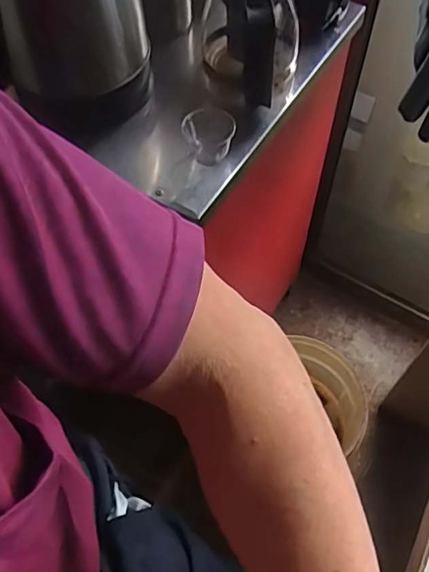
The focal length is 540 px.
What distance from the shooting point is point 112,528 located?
0.447 m

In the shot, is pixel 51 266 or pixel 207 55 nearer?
pixel 51 266

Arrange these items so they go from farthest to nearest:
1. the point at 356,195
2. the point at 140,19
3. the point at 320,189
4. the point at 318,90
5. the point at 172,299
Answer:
1. the point at 356,195
2. the point at 320,189
3. the point at 318,90
4. the point at 140,19
5. the point at 172,299

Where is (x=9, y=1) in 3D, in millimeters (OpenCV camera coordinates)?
(-178, -248, 508)

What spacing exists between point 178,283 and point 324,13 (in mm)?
531

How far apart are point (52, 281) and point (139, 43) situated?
41.8 cm

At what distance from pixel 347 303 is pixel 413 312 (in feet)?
0.505

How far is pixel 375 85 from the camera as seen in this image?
3.850 ft

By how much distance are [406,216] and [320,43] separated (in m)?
0.689

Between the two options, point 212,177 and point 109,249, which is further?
point 212,177

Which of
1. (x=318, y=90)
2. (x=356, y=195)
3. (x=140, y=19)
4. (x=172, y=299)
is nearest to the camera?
(x=172, y=299)

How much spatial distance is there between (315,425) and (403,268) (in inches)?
42.09

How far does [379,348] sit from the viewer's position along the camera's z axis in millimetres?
1266

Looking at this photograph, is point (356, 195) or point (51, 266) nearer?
point (51, 266)

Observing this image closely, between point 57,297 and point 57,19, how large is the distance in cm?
38.1

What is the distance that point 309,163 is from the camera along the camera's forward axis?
1.129 meters

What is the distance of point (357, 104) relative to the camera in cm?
115.3

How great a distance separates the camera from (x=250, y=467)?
0.897 feet

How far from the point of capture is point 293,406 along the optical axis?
0.923 ft

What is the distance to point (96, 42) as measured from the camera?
55.0 cm

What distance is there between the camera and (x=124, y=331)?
0.840 ft

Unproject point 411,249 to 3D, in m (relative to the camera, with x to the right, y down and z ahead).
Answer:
(0.466, -0.086, 1.263)

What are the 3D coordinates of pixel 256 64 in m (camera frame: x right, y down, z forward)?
(0.045, -0.229, 0.581)
